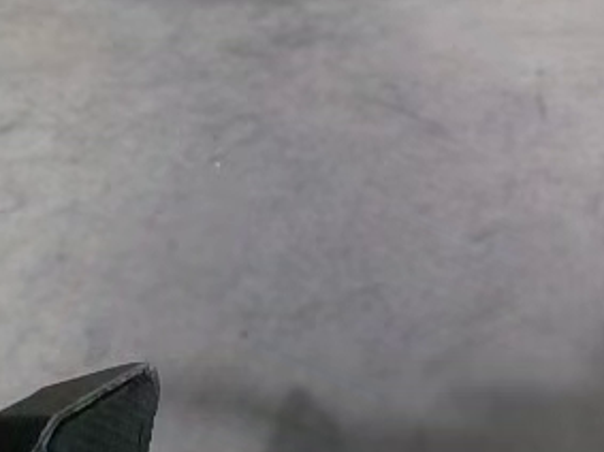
the surface at [5, 359] camera range ... 17.3 centimeters
shallower of the surface at [361, 141] and the surface at [459, 325] ... the surface at [459, 325]
lens-to-surface at [566, 186] distance ... 18.3 centimeters
est. distance the surface at [361, 141] to the surface at [18, 344] ... 8.8 centimeters
line length the surface at [566, 186] to the surface at [459, 325] ... 4.5 centimeters
the surface at [18, 344] observed depth ... 17.5 centimeters
